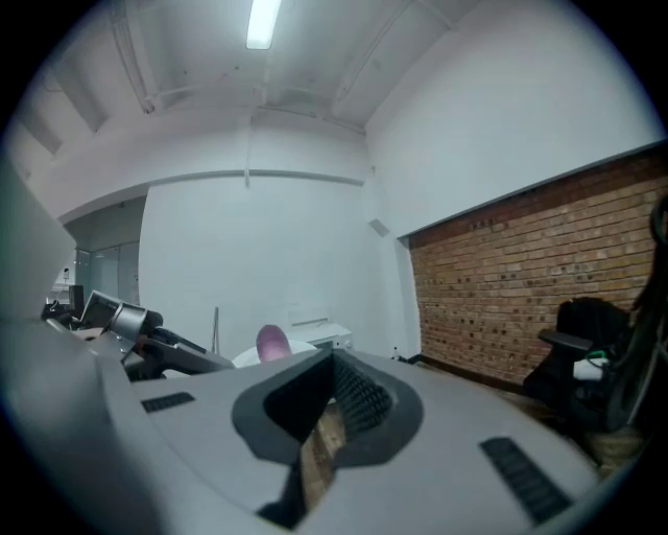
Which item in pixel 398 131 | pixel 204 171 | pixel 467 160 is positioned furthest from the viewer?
pixel 398 131

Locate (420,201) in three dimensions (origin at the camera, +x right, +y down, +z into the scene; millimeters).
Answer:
(773, -616, 1267)

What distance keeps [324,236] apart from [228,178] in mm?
1072

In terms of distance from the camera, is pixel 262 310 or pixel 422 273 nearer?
pixel 262 310

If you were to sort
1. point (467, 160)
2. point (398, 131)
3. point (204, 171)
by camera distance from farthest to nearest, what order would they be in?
point (398, 131)
point (204, 171)
point (467, 160)

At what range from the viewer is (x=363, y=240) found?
5.311 ft

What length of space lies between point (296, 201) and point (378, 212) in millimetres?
834

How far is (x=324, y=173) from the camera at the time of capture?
1.49 meters

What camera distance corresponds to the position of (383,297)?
5.331ft

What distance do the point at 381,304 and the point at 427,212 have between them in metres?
1.00

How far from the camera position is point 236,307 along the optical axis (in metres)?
1.11

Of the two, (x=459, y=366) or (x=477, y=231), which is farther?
(x=459, y=366)

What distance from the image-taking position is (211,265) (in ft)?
3.51

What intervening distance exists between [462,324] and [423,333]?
19.47 inches

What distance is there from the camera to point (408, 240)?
1645 millimetres

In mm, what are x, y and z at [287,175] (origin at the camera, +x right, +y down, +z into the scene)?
(-466, -927, 1388)

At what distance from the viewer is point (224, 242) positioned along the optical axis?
1.13 meters

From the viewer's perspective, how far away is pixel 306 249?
1380mm

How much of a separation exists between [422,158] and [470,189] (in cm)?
55.5

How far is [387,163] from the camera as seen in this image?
154.1 cm

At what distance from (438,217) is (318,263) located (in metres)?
1.10

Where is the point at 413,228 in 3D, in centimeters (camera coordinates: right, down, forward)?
(74.5, -38.4, 137.5)

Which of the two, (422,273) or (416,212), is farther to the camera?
(422,273)
